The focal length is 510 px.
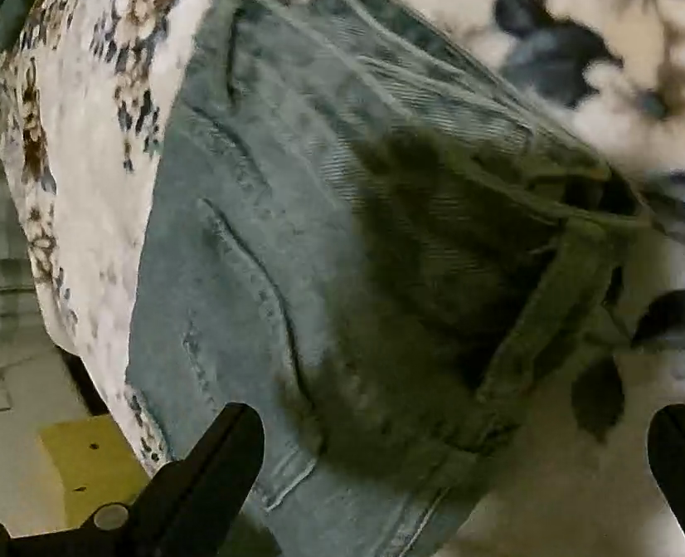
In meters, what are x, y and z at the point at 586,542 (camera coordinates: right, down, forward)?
(0.087, 0.102, 0.158)

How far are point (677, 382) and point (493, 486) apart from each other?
0.278ft

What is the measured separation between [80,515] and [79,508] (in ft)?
0.050

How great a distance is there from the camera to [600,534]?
153 mm

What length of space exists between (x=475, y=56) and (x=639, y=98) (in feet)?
0.204

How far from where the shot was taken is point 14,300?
1302 mm

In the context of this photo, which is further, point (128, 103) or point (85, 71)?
point (85, 71)

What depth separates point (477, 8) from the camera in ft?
0.547

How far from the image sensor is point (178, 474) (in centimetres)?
8.6

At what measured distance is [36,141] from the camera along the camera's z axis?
1.820 ft

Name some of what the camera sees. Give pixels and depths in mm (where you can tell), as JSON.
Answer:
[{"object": "pants", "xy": [293, 236]}, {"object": "yellow box", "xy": [85, 460], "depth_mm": 936}]

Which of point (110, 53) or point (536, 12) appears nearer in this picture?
point (536, 12)

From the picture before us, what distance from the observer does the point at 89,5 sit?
1.367 ft

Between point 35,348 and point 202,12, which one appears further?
point 35,348

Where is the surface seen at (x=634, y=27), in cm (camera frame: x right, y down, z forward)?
(9.0, -8.2, 13.0)

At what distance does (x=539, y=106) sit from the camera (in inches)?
6.10

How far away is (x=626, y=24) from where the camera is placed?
0.432ft

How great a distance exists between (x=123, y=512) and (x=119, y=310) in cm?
37.6
